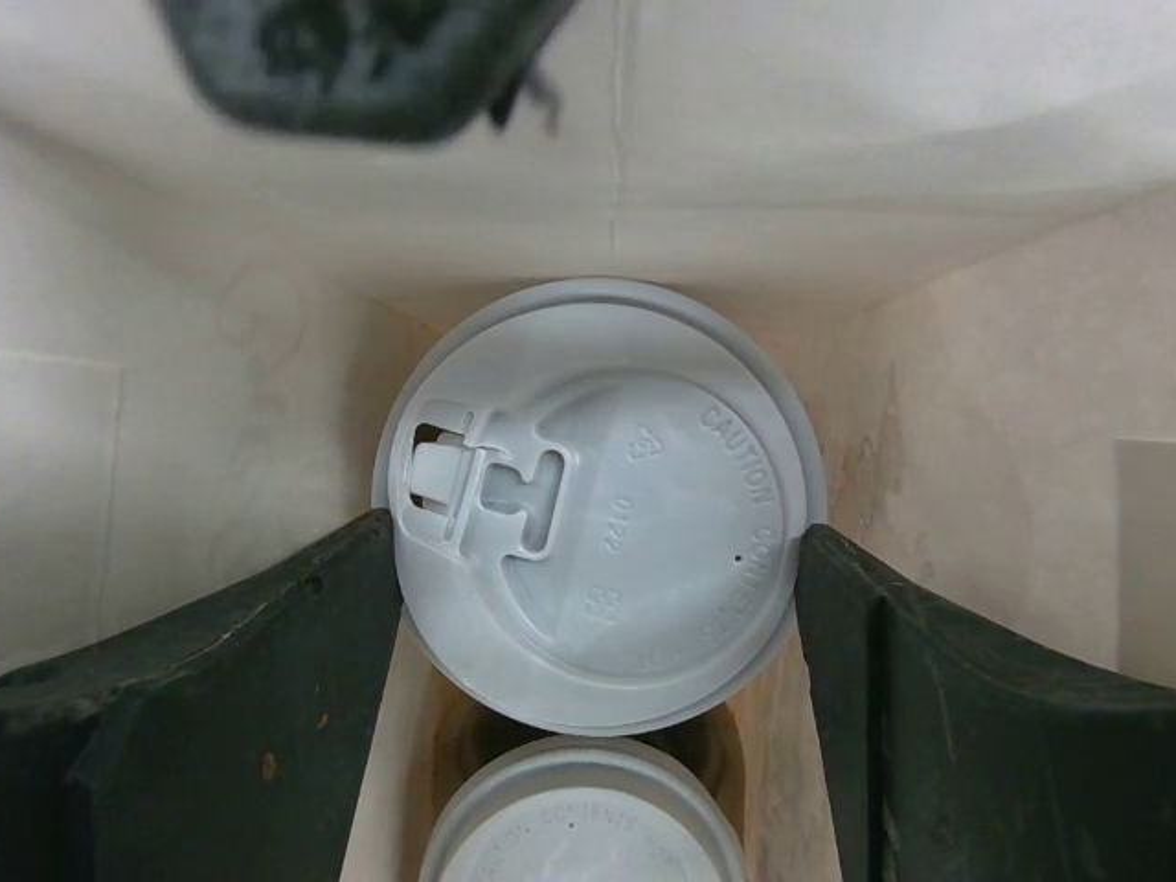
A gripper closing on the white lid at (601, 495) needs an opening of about 7.8 cm.
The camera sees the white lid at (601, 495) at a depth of 14.5 cm.
